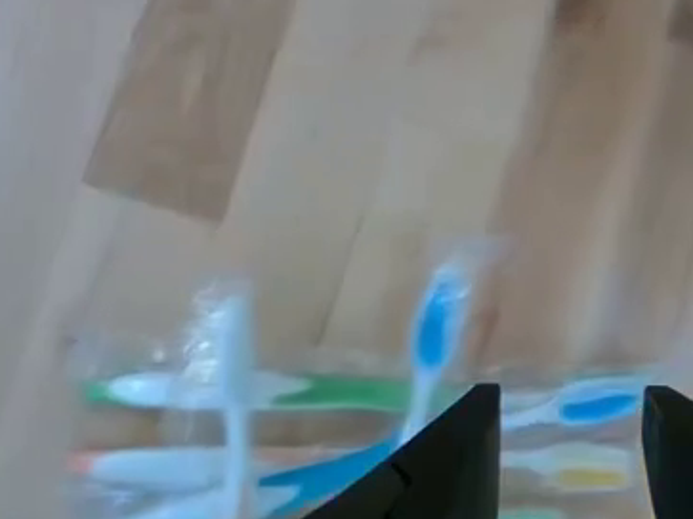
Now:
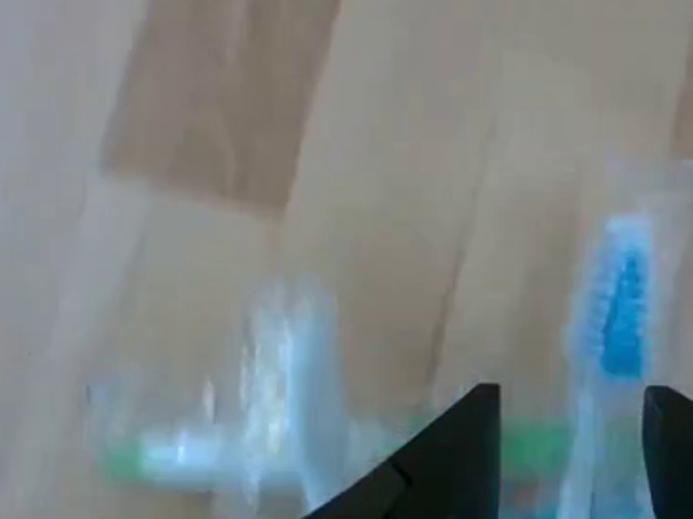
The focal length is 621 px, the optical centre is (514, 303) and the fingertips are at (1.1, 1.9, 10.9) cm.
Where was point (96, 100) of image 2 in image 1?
[84, 131]
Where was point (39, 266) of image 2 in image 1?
[33, 249]
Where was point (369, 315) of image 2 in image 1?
[277, 301]
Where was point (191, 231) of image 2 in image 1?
[152, 233]
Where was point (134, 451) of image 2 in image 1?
[102, 386]
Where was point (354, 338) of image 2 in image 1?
[266, 316]
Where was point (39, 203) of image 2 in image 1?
[36, 203]
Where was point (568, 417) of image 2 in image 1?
[408, 380]
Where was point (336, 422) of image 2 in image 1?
[250, 373]
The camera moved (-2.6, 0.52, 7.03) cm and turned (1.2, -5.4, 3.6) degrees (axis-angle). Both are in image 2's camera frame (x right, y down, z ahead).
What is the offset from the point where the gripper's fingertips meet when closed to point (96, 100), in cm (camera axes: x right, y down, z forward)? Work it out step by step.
Match in image 1: (84, 131)
Lens distortion: small
Corrected for the turn = (84, 131) rotated by (-1.2, 5.4, -3.6) degrees = (159, 178)
Parallax in y = 178 - 100 = 78 px
Pixels from centre = 178 - 303 = -125 px
Depth = (focal length · move down - pixels from centre · move ahead) / parallax = (621 · 0.52 - (-125) · 7.03) / 78 = (322.92 - (-878.75)) / 78 = 1201.67 / 78 = 15.4 cm
Right of the camera = (x - centre x) · depth / focal length = (96 - 514) · 15.4 / 621 = -10.4 cm
Down from the camera = (y - centre y) · depth / focal length = (100 - 303) · 15.4 / 621 = -5.0 cm
From the fingertips = (right, down, depth) - fingertips = (-10.4, -5.0, 15.4) - (1.1, 1.9, 10.9) = (-11.5, -6.9, 4.5) cm
If I closed now, would that point be between the fingertips? no
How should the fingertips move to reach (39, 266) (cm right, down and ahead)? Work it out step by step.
Match in image 1: (33, 249)
Lens distortion: small
Corrected for the turn = (33, 249) rotated by (-1.2, 5.4, -3.6) degrees = (119, 292)
Parallax in x = 119 - 39 = 80 px
Pixels from centre = 119 - 514 = -395 px
Depth = (focal length · move right - pixels from centre · move ahead) / parallax = (621 · (-2.6) - (-395) · 7.03) / 80 = (-1614.6 - (-2776.85)) / 80 = 1162.25 / 80 = 14.5 cm
Right of the camera = (x - centre x) · depth / focal length = (39 - 514) · 14.5 / 621 = -11.1 cm
Down from the camera = (y - centre y) · depth / focal length = (266 - 303) · 14.5 / 621 = -0.9 cm
From the fingertips = (right, down, depth) - fingertips = (-11.1, -0.9, 14.5) - (1.1, 1.9, 10.9) = (-12.2, -2.8, 3.6) cm
If I closed now, would that point be between the fingertips? no
